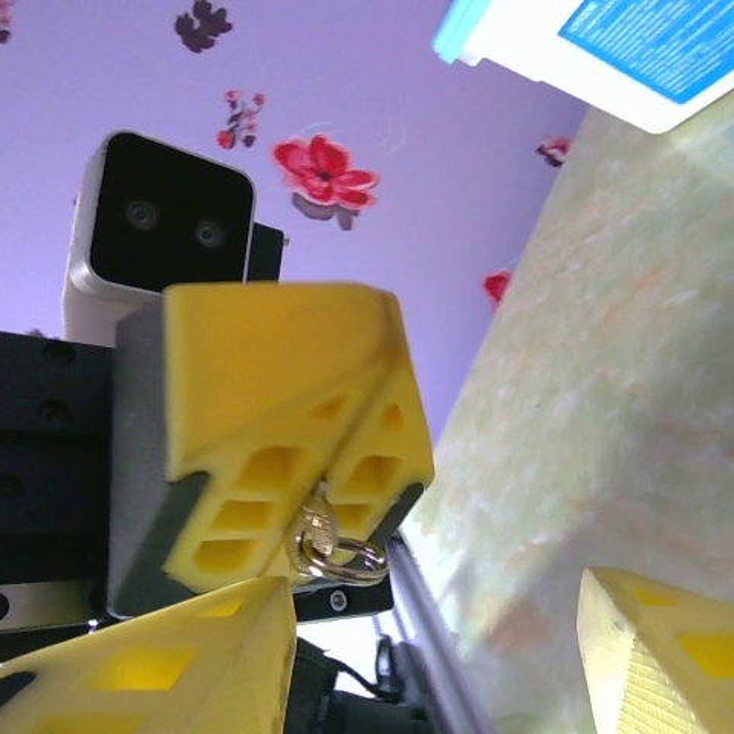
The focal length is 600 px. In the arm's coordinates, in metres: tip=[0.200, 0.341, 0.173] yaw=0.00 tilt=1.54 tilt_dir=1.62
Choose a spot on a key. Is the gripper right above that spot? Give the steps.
Key: at (332, 548)
Where the gripper would land: (436, 601)
Offset right in the image: about -0.015 m
Offset up in the image: about 0.018 m
Image right, in the arm's axes = (cos(yaw), sin(yaw)) = (cos(0.00), sin(0.00)) = (1.000, 0.000)
Image up, in the arm's axes = (-sin(yaw), cos(yaw)) = (0.000, 1.000)
Move = offset right * image right + offset up * image up = -0.015 * (1.000, 0.000) + 0.018 * (0.000, 1.000) = (-0.015, 0.018) m
New position = tip + move = (0.200, 0.341) + (-0.015, 0.018) = (0.185, 0.359) m
Length of the move = sqrt((-0.015)^2 + 0.018^2) = 0.023 m
Lined up (within 0.02 m)? 0.023 >= 0.02, so no
